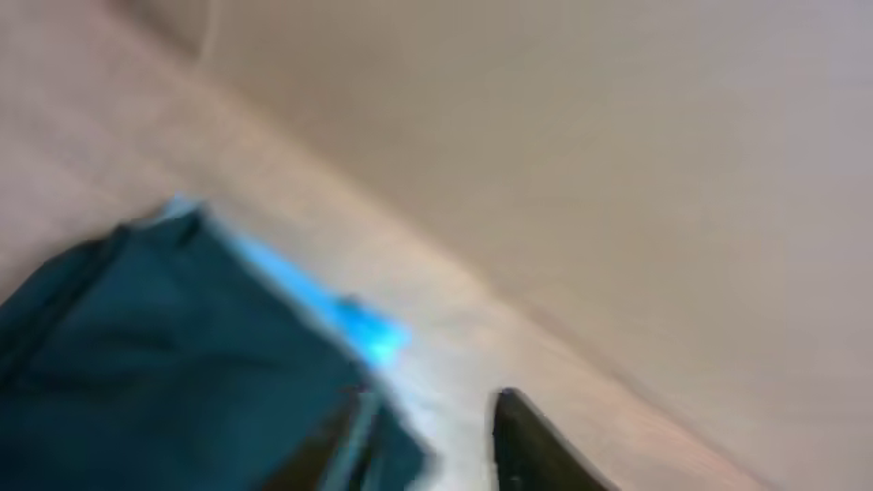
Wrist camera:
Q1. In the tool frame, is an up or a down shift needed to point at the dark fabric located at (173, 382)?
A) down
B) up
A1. A

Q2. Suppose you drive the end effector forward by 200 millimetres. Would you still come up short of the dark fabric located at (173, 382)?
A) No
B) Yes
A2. A

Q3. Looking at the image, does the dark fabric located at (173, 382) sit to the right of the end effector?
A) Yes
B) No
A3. B

